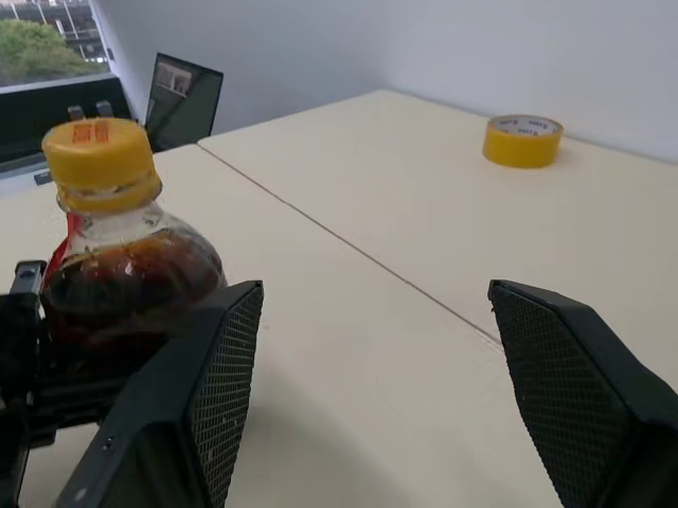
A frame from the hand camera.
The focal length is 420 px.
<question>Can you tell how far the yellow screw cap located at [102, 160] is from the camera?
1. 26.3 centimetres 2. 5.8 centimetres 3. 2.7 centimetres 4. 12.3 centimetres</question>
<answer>4.</answer>
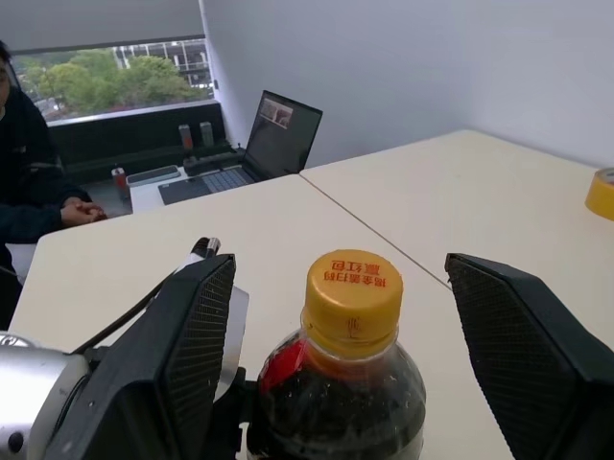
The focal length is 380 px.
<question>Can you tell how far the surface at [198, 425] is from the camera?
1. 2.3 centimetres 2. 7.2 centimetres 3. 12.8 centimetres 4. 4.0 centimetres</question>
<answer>2.</answer>
